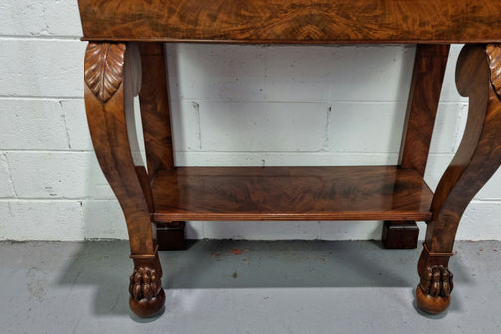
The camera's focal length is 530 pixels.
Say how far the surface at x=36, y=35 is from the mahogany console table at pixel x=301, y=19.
0.9 meters.

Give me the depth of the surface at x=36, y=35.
1.6 meters.

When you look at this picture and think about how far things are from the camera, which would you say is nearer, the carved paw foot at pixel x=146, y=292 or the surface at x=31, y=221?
The carved paw foot at pixel x=146, y=292.

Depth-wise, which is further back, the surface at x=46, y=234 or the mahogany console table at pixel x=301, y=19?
The surface at x=46, y=234.

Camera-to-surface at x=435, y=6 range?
1.2 meters.

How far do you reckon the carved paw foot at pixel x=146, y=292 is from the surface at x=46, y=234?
0.6 meters.

